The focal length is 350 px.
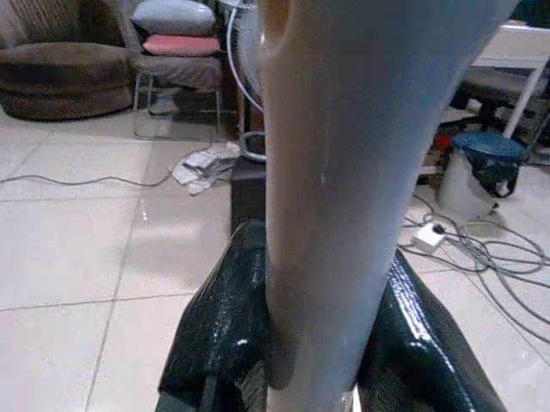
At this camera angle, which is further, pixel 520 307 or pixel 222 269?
pixel 520 307

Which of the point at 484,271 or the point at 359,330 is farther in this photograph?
the point at 484,271

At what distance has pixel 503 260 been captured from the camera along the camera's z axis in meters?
1.12

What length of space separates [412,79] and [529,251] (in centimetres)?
140.4

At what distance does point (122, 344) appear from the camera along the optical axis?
791mm

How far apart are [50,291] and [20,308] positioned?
70 mm

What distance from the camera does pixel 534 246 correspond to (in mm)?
1189

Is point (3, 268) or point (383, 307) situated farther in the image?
point (3, 268)

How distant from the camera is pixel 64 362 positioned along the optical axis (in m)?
0.75

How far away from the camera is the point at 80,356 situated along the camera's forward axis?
0.76m

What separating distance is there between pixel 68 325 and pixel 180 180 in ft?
2.25

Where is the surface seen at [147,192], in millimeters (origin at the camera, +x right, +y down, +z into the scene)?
(-487, -55, 1298)

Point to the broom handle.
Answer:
[344, 129]

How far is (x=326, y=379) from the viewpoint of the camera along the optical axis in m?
0.07

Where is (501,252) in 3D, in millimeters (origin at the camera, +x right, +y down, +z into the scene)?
(742, 150, 1146)

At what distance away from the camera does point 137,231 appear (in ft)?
3.65

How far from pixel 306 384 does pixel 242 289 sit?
23 mm

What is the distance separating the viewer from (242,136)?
1.06 metres
